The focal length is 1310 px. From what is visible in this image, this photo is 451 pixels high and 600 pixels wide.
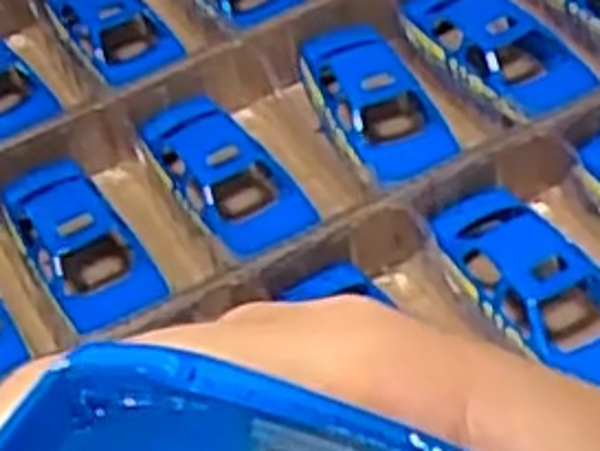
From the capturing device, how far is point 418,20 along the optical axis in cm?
71.4

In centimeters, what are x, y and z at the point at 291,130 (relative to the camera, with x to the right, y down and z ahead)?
(-0.5, -5.0, 69.0)

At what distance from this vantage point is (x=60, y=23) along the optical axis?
30.07 inches

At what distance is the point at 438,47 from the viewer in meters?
0.70

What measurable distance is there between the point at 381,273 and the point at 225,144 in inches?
4.02

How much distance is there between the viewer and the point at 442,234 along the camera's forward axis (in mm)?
598

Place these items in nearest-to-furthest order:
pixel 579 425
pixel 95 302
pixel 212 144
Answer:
1. pixel 579 425
2. pixel 95 302
3. pixel 212 144

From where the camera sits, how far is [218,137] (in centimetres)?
65.2

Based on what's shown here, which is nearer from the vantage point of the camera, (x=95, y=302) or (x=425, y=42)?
(x=95, y=302)

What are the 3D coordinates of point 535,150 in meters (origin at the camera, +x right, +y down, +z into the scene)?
(0.109, -0.035, 0.618)

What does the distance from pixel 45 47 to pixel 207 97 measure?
0.431 feet

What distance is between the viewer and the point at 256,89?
70.8cm

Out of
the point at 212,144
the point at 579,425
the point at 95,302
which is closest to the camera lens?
the point at 579,425

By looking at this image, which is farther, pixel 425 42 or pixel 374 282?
pixel 425 42

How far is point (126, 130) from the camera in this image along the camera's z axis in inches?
26.63

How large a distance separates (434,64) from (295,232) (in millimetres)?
156

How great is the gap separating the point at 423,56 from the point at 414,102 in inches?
1.32

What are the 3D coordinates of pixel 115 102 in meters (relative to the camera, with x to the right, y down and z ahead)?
(-0.094, -0.063, 0.665)

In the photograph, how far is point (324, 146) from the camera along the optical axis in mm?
688

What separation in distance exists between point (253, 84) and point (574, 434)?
0.56 meters

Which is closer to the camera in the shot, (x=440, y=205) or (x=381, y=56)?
(x=440, y=205)

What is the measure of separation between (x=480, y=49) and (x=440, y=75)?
2.6cm

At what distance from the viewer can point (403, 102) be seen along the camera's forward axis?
0.68 meters
